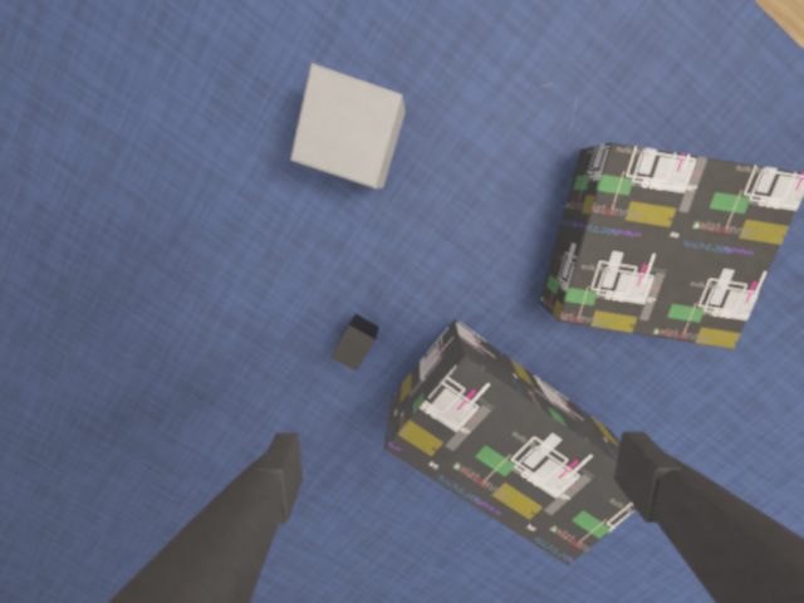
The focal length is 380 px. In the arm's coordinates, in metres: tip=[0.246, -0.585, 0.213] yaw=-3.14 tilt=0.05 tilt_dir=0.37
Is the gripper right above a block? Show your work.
Block: at (356, 342)
Where the gripper would land: (437, 304)
Error right in the picture ≈ -0.052 m
Error up in the picture ≈ -0.019 m
Picture right, in the arm's axes = (cos(yaw), sin(yaw)) = (cos(-3.14), sin(-3.14)) = (-1.000, -0.002)
Picture up, in the arm's axes = (-sin(yaw), cos(yaw)) = (0.002, -1.000)
Move = error right × picture right + error up × picture up = -0.052 × (-1.000, -0.002) + (-0.019) × (0.002, -1.000) = (0.052, 0.019) m
Goal = tip + move = (0.246, -0.585) + (0.052, 0.019) = (0.298, -0.566) m
Distance to move = √(0.052² + 0.019²) = 0.055 m
Lined up (within 0.02 m)? 0.055 ≥ 0.02, so no
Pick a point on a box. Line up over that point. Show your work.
Box: at (508, 445)
Where the gripper would land: (437, 304)
Error right in the picture ≈ 0.039 m
Error up in the picture ≈ -0.065 m
Picture right, in the arm's axes = (cos(yaw), sin(yaw)) = (cos(-3.14), sin(-3.14)) = (-1.000, -0.002)
Picture up, in the arm's axes = (-sin(yaw), cos(yaw)) = (0.002, -1.000)
Move = error right × picture right + error up × picture up = 0.039 × (-1.000, -0.002) + (-0.065) × (0.002, -1.000) = (-0.039, 0.065) m
Goal = tip + move = (0.246, -0.585) + (-0.039, 0.065) = (0.207, -0.520) m
Distance to move = √((-0.039)² + 0.065²) = 0.076 m
Lined up already (within 0.02 m)? 0.076 ≥ 0.02, so no
